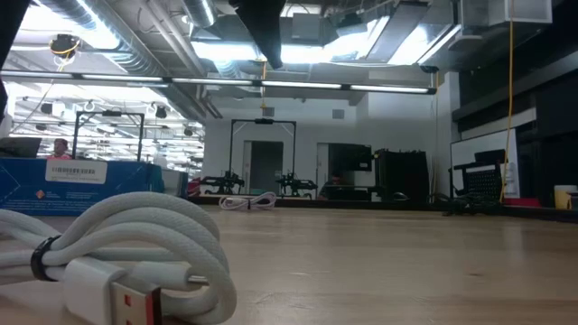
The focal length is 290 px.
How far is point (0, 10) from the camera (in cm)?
36.3
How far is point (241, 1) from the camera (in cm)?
36.4
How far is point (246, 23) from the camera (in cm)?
32.6
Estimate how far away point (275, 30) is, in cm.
33.6
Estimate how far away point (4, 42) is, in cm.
37.8
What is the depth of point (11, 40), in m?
0.38
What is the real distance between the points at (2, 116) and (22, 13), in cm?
13.7
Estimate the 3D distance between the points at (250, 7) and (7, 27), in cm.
32.5
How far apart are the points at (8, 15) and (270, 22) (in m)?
0.34
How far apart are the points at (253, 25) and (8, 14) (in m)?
0.32
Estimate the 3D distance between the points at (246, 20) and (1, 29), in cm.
31.8
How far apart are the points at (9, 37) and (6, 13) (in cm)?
2.8
